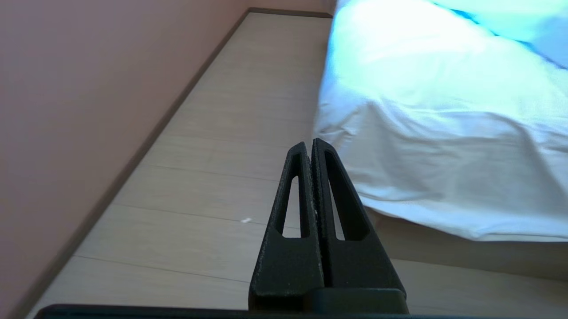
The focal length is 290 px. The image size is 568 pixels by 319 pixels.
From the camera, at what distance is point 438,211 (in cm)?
59.2

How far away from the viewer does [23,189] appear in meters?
0.69

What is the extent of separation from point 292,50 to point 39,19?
142.6 cm

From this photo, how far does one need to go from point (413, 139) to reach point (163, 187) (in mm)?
864

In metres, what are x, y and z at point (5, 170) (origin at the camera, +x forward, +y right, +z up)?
(0.641, -0.627, -0.020)

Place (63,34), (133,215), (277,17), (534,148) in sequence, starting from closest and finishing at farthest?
(534,148), (63,34), (133,215), (277,17)

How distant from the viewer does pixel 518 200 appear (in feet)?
1.81

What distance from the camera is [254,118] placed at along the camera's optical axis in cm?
135.4

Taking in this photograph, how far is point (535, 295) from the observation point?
0.80 meters

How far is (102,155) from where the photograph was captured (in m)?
0.93

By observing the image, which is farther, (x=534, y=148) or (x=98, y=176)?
(x=98, y=176)

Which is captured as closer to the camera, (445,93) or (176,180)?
(445,93)

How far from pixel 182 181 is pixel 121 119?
302 mm

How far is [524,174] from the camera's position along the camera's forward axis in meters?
0.52

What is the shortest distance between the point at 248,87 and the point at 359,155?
1.12 meters

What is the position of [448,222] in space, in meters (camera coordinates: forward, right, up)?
(0.586, 0.336, -0.124)

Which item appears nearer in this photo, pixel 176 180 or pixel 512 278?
pixel 512 278

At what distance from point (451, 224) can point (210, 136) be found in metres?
0.97

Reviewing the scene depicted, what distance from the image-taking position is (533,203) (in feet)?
1.80

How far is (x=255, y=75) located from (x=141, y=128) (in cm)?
74.7

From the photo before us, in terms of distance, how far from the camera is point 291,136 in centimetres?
126.5

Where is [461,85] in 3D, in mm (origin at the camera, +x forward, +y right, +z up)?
(508, 314, 135)

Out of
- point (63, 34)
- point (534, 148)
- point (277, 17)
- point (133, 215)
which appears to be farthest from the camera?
point (277, 17)
